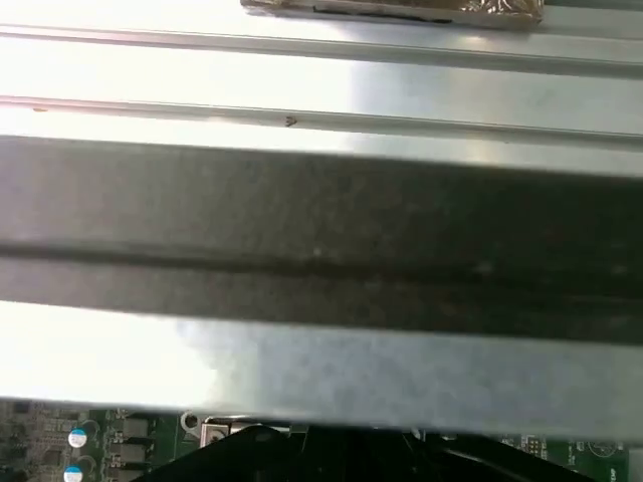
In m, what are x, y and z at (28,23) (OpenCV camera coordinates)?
(-0.155, -0.119, 0.211)

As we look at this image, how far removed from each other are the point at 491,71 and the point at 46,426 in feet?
0.902

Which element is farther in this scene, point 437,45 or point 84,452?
point 437,45

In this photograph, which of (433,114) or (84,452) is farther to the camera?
(433,114)

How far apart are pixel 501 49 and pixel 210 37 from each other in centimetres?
15.7

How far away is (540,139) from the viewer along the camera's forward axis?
0.688ft

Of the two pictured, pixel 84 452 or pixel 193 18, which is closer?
pixel 84 452

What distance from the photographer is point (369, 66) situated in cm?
21.2

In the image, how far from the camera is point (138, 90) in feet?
0.685

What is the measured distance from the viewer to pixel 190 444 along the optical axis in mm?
170

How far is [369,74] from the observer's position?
0.212 m

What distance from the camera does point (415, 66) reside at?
21.2cm

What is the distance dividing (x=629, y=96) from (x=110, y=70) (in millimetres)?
277

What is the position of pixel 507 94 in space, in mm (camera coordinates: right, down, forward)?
(101, -80, 211)

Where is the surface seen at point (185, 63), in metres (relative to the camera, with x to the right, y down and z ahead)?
(-0.071, -0.097, 0.211)

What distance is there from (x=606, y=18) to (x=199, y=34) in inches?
8.68

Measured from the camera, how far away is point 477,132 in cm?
21.0

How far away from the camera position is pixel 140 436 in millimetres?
168

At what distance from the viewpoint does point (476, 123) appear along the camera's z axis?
0.209 metres

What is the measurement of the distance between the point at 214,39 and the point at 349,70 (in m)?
0.074

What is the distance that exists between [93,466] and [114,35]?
0.698 feet
